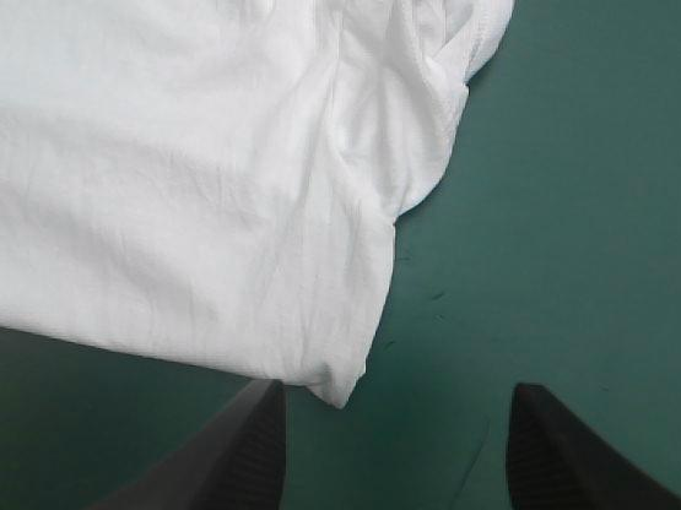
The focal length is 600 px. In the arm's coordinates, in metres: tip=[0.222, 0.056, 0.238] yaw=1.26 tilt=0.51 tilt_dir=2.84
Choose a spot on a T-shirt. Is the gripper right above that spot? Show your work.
T-shirt: at (214, 162)
Going straight down, the gripper lands at: (394, 384)
Error right in the image ≈ -0.085 m
Error up in the image ≈ 0.101 m
Image right, in the arm's axes = (cos(yaw), sin(yaw)) = (cos(1.26), sin(1.26)) = (0.306, 0.952)
Image up, in the arm's axes = (-sin(yaw), cos(yaw)) = (-0.952, 0.306)
Move = error right × image right + error up × image up = -0.085 × (0.306, 0.952) + 0.101 × (-0.952, 0.306) = (-0.122, -0.050) m
Goal = tip + move = (0.222, 0.056) + (-0.122, -0.050) = (0.100, 0.006) m
Length of the move = √((-0.122)² + (-0.050)²) = 0.132 m
Lined up (within 0.02 m)? 0.132 ≥ 0.02, so no
